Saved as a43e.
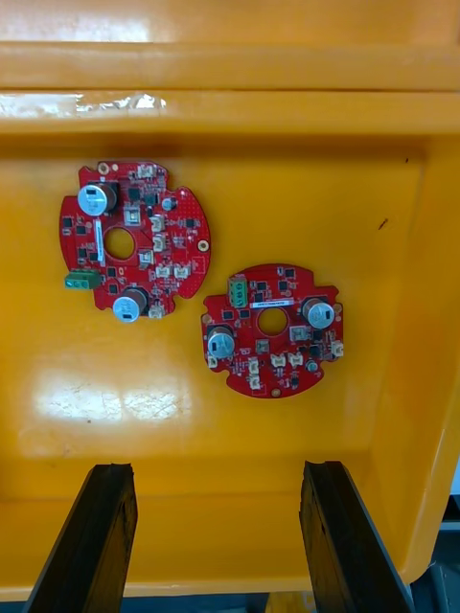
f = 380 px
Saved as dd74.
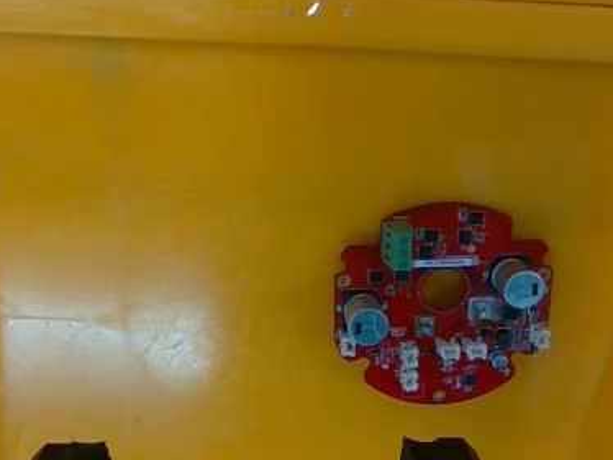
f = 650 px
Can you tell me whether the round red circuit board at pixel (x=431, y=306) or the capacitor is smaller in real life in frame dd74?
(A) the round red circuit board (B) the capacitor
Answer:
(B)
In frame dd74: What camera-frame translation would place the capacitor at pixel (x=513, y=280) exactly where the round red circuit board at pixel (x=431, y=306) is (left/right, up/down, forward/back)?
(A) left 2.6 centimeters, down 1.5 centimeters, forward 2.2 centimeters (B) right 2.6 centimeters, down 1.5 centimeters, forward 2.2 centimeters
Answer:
(A)
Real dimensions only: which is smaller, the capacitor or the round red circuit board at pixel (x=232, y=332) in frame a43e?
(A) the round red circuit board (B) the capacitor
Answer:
(B)
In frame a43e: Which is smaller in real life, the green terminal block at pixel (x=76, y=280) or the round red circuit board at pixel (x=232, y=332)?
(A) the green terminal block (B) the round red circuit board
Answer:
(A)
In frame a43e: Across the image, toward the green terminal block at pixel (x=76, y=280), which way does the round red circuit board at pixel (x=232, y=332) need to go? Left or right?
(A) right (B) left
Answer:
(B)
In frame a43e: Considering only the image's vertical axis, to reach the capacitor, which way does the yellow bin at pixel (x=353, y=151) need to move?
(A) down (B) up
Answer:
(A)
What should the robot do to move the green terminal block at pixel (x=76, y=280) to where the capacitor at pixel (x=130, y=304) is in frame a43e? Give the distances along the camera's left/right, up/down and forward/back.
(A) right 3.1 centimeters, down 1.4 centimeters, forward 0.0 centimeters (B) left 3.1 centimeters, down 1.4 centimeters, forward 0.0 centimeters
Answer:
(A)
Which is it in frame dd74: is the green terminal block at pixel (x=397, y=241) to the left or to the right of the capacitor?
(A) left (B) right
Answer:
(A)
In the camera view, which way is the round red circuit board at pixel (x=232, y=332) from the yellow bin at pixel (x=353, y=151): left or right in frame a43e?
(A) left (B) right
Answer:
(A)
